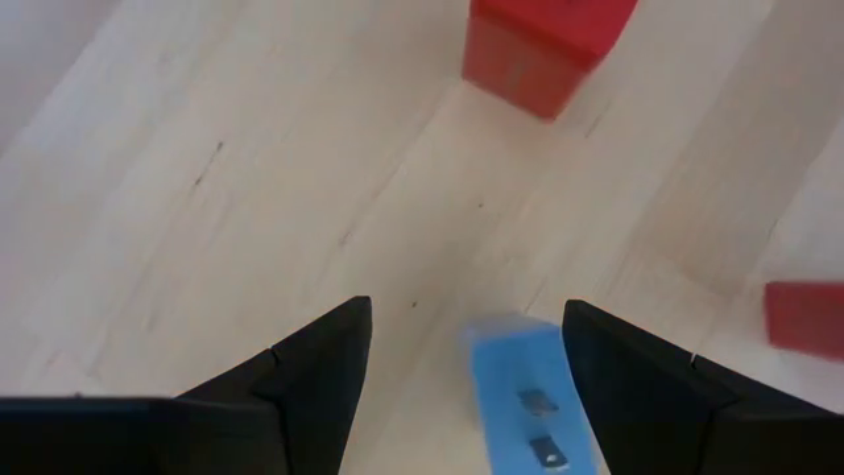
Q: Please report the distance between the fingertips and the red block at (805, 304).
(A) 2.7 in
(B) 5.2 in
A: B
